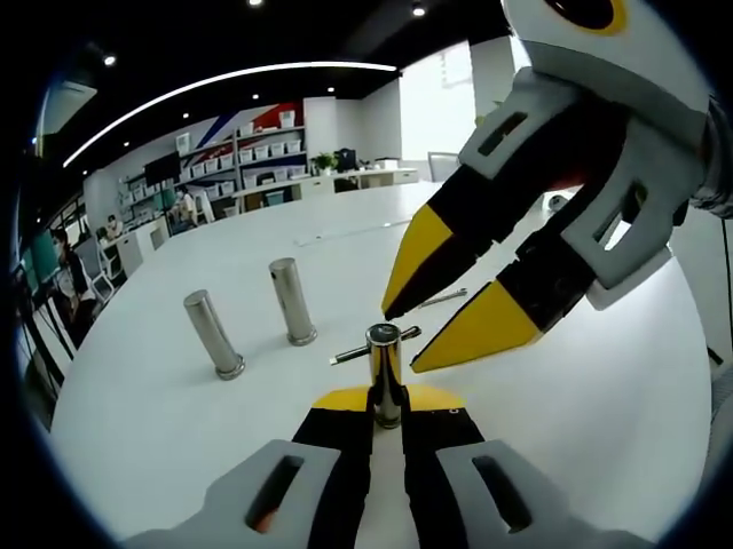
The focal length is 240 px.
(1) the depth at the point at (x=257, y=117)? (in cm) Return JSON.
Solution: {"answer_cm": 390.2}
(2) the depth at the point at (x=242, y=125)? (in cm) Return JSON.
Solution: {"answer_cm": 381.1}
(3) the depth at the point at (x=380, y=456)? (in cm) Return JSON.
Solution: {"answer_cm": 9.7}
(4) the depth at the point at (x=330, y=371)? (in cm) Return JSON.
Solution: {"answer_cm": 15.2}
